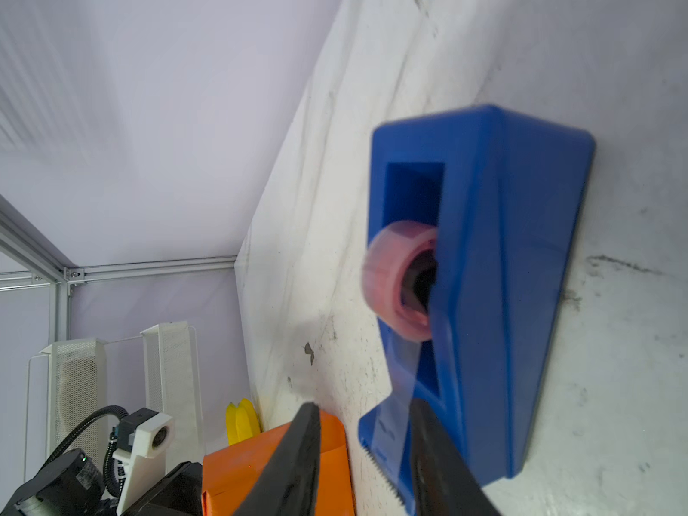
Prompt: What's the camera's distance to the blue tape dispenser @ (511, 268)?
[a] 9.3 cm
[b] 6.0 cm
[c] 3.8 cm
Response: [a]

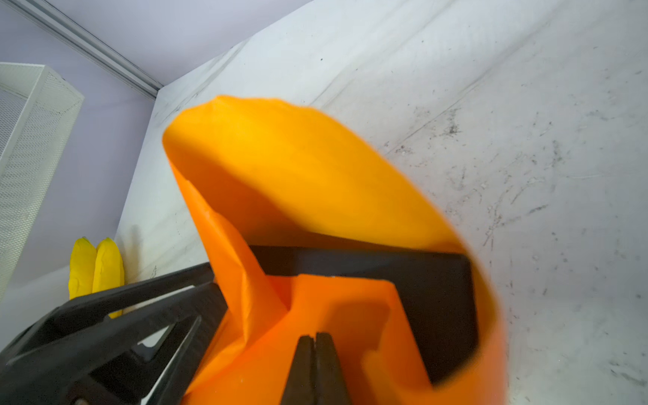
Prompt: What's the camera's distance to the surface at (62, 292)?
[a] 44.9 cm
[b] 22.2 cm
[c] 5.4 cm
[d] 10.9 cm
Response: [a]

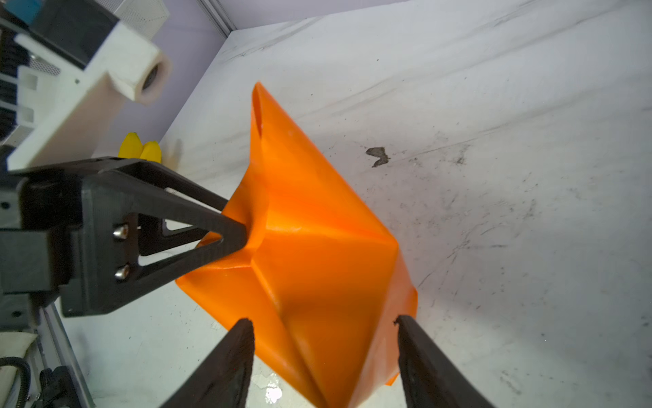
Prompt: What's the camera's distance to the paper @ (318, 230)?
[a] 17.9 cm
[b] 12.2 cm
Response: [b]

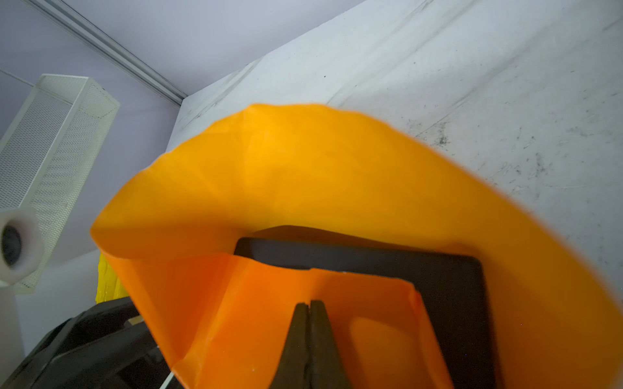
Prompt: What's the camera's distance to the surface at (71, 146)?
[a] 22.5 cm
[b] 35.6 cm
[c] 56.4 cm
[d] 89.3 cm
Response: [b]

